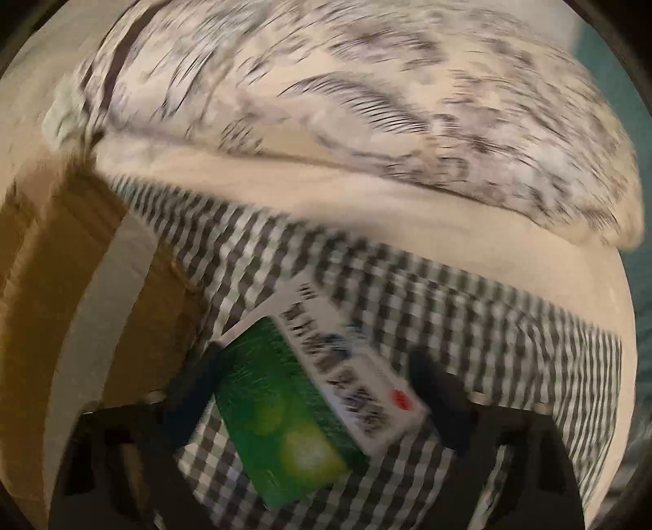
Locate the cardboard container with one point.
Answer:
(61, 305)

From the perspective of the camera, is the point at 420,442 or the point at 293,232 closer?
the point at 420,442

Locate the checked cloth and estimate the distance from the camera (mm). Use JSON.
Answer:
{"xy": [489, 325], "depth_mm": 164}

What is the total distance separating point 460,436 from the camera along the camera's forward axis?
0.05 metres

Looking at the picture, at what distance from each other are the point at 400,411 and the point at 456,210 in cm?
22.0

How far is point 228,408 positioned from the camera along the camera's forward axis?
0.294ft

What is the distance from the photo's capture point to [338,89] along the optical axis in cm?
17.3

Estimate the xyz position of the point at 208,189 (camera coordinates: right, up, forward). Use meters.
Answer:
(-0.116, 0.097, 0.240)

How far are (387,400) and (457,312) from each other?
0.13 meters

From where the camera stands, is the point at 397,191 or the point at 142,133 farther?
the point at 142,133

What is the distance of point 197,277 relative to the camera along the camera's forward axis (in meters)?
0.19

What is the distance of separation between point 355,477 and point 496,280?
19.4 cm

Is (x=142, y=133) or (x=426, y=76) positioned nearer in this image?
(x=426, y=76)

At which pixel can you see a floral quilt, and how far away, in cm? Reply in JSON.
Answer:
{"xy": [367, 102], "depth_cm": 17.7}

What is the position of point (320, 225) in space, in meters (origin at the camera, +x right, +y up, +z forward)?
(0.004, 0.047, 0.213)

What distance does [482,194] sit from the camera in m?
0.21

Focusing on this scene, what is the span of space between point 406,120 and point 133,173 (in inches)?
14.48

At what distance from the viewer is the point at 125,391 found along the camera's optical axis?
0.09 meters

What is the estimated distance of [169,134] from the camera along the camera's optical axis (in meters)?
0.25

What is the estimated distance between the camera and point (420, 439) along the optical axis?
0.460 ft
